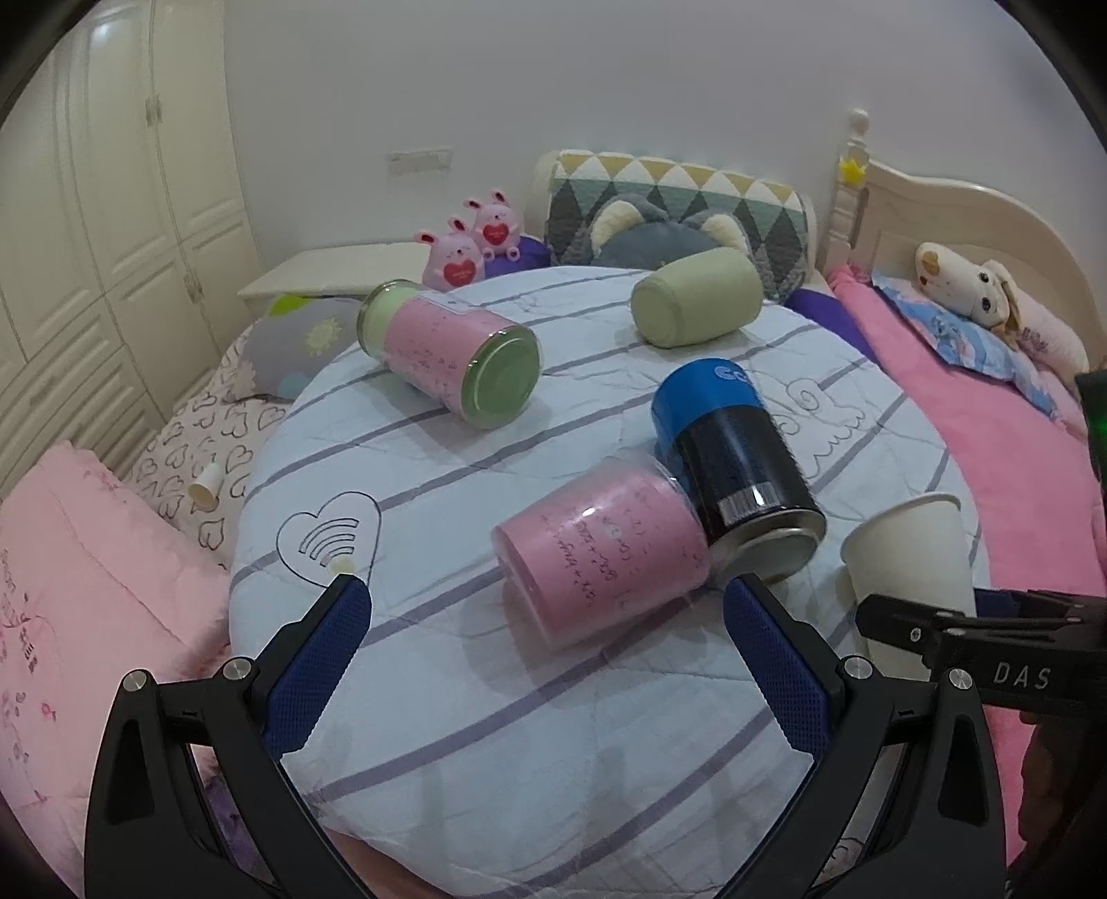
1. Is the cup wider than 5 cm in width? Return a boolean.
True
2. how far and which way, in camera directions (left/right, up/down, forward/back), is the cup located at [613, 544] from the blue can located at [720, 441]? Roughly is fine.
Left: 5 cm / down: 4 cm / back: 3 cm
